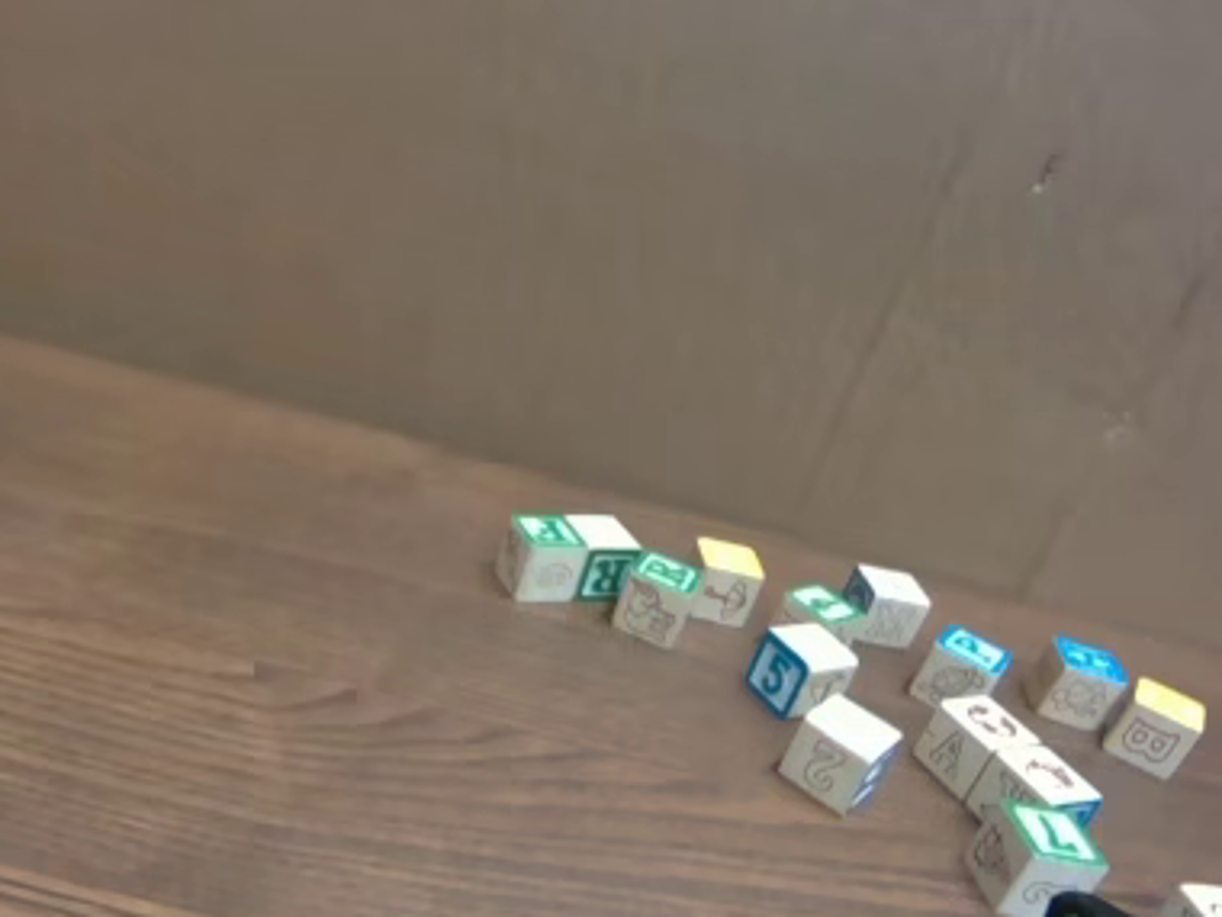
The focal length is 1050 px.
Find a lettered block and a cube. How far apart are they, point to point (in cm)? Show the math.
Lettered block: pixel (1156, 728), depth ≈ 48.0 cm
Cube: pixel (1033, 857), depth ≈ 36.5 cm
Offset across the image ≈ 12.4 cm
Depth offset = 48.0 - 36.5 = 11.5 cm
Total distance = √(offset across the image² + depth offset²) = √(12.4² + 11.5²) = 16.9 cm
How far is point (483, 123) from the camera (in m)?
0.549
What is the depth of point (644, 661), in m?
0.467
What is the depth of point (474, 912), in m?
0.321
